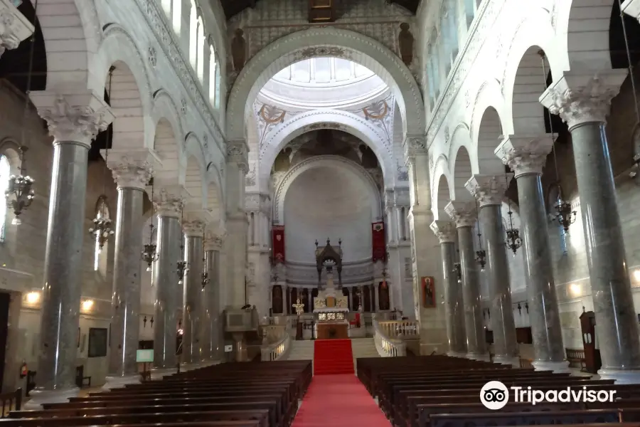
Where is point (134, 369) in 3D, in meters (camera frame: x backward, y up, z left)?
(-11.81, -3.47, 4.12)

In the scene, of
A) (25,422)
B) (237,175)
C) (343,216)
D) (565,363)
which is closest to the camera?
(25,422)

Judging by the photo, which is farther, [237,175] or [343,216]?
[343,216]

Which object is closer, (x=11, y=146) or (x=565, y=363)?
(x=565, y=363)

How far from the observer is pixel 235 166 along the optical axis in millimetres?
22922

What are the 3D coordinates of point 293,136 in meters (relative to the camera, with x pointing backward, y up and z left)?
(-34.69, 4.99, 1.74)

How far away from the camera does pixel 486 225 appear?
15617 mm

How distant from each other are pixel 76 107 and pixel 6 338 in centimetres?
917

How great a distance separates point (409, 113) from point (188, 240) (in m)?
11.1

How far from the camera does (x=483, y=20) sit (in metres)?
14.5

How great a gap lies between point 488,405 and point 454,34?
15.3 meters

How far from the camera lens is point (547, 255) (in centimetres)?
1234

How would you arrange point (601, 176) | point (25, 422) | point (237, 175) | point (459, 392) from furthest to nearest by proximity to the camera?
point (237, 175), point (601, 176), point (459, 392), point (25, 422)

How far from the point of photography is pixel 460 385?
8.05 metres

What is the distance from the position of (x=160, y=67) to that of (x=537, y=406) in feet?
40.4

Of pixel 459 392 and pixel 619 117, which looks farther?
pixel 619 117

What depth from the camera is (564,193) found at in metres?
20.2

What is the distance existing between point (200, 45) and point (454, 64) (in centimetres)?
897

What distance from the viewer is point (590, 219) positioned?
9.33m

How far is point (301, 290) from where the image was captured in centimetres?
3997

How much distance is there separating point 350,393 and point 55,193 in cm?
914

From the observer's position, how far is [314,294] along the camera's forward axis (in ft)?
132

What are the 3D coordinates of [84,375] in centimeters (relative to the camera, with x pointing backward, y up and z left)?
(-1891, -575, 838)
